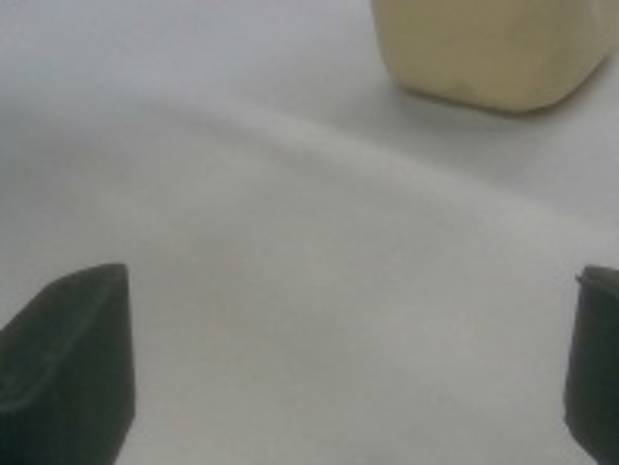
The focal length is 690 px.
Measured from the camera, pixel column 491, row 432 is 7 inches away.
Seen from the camera, pixel column 142, row 328 lies at a depth of 9 inches.
A string stretched from pixel column 230, row 309 to pixel column 617, row 400 would measure 6 inches.
By my estimate, pixel column 498, row 356 is 7 inches from the camera.
The distance between the camera and pixel column 230, row 309 comes out to 9 inches.
The camera sees pixel column 617, row 400 at a depth of 4 inches.
